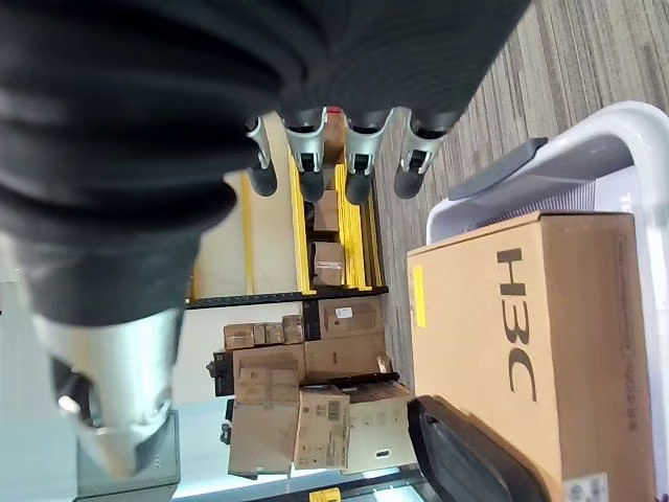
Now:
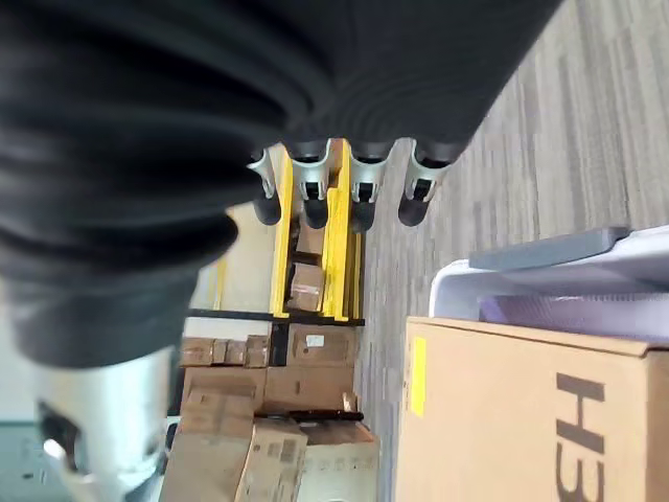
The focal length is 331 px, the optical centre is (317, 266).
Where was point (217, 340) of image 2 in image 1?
[256, 324]
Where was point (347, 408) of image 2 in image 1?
[383, 370]
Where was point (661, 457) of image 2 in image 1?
[558, 284]
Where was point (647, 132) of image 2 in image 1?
[612, 57]
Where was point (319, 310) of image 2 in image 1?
[343, 283]
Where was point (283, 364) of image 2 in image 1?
[318, 338]
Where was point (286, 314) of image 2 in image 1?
[314, 291]
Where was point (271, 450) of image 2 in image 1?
[318, 410]
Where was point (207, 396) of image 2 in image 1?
[255, 372]
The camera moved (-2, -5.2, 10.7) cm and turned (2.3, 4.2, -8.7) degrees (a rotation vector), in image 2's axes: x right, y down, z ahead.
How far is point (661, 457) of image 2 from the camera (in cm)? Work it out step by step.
Same point in image 1: (558, 284)
Lens distortion: too large to triangulate
Depth by eye ≈ 18.2 cm
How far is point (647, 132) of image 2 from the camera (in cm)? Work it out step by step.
Same point in image 1: (612, 57)
Lens distortion: small
Corrected for the turn = (612, 57) rotated by (-2.3, -4.2, 8.7) degrees = (590, 128)
Shift in x = 590 - 647 = -57 px
Pixels from centre = 590 - 317 = 273 px
Depth = (focal length × move right - pixels from centre × move ahead) / shift = (331 × (-2) - 273 × 10.7) / (-57) = (-662 - 2921.1) / (-57) = -3583.1 / (-57) = 62.9 cm
